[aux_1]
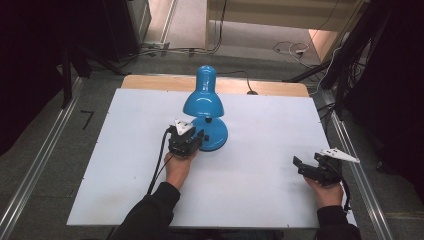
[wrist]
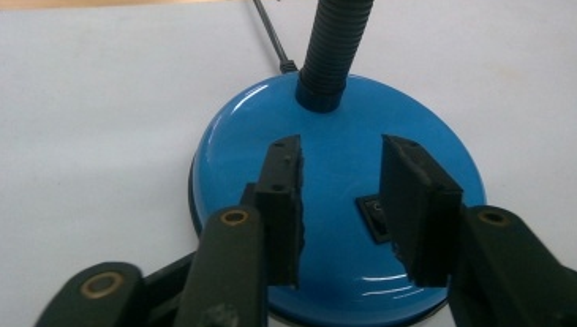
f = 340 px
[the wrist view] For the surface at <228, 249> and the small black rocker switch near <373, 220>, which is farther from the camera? the small black rocker switch near <373, 220>
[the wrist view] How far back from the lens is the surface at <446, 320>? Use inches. ~5.4 inches
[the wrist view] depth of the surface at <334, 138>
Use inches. ~6.4 inches
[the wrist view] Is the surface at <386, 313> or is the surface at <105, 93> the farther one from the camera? the surface at <105, 93>
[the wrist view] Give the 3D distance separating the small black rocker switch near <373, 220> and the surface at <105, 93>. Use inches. ~6.6 inches
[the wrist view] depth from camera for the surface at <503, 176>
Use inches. ~7.7 inches
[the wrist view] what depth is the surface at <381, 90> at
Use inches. ~7.4 inches
